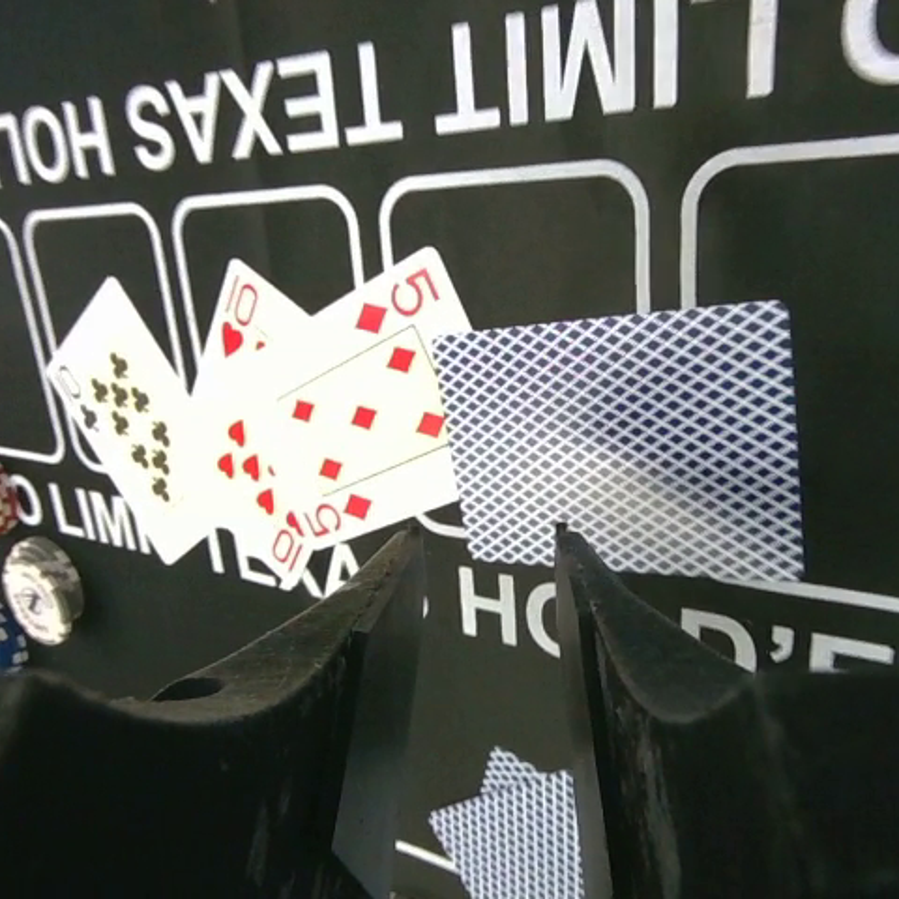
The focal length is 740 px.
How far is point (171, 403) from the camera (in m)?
0.246
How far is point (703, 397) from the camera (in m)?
0.162
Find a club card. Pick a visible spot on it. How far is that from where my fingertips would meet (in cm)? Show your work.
Where the fingertips would meet: at (487, 550), depth ≈ 14.9 cm
Club card: at (111, 375), depth ≈ 25.7 cm
Ahead = object depth − fingertip depth = 25.7 − 14.9 = 10.8 cm
Right of the fingertips ≈ -13.7 cm
Down from the fingertips ≈ -4.7 cm
Distance = √(ahead² + right² + down²) = √(10.8² + (-13.7)² + (-4.7)²) = 18.1 cm
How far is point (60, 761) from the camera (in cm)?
3.7
